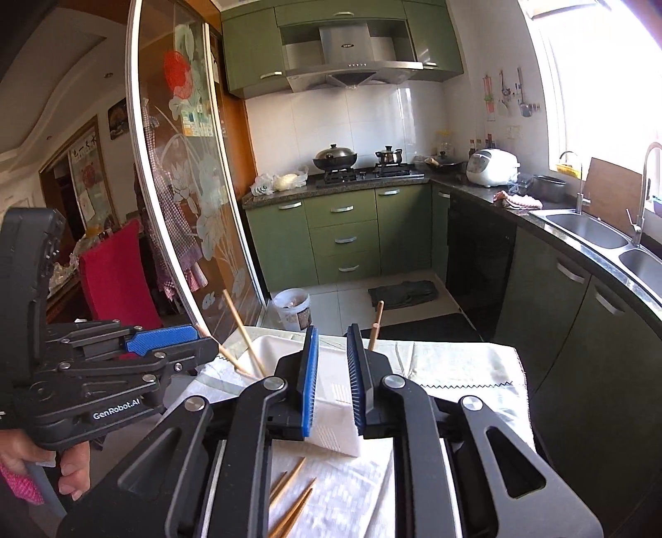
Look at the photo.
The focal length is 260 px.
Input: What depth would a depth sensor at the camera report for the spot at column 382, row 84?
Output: 167.5 cm
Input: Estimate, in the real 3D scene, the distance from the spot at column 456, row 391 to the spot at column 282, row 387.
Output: 36.6 cm
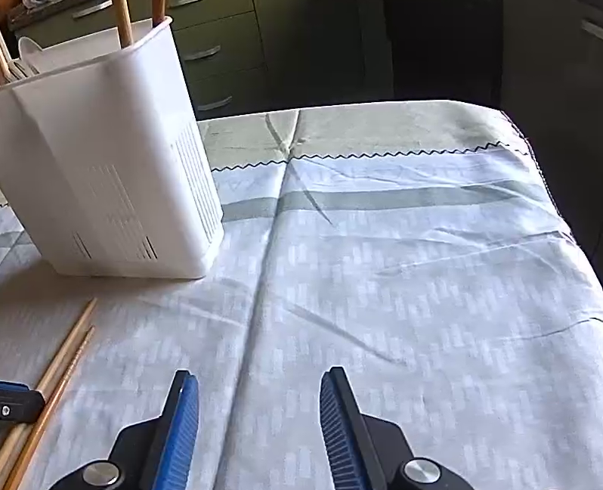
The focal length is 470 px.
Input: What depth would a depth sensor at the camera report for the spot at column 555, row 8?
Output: 71.6 cm
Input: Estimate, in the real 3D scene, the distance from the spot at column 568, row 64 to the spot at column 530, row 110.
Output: 18.4 cm
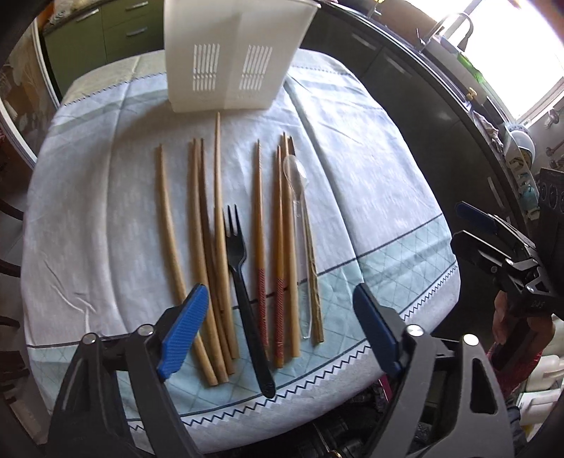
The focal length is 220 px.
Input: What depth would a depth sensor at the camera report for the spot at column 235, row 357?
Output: 15.6 cm
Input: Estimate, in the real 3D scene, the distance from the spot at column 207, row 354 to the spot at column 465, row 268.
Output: 78.8 cm
